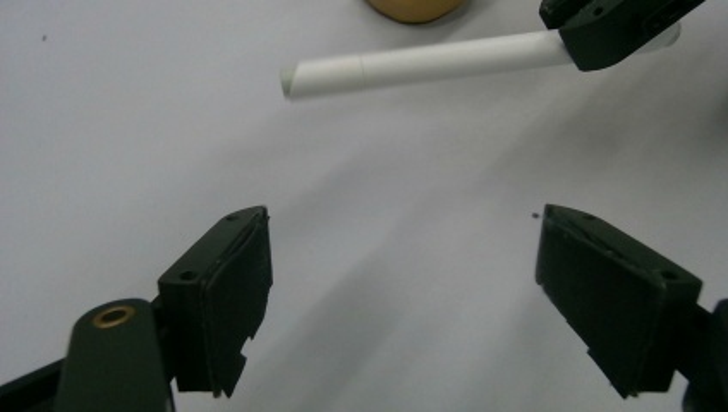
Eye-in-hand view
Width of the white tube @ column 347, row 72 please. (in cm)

Around 1 cm.

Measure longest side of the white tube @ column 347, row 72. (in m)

Around 0.10 m.

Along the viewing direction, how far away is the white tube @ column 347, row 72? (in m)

Around 0.13 m.

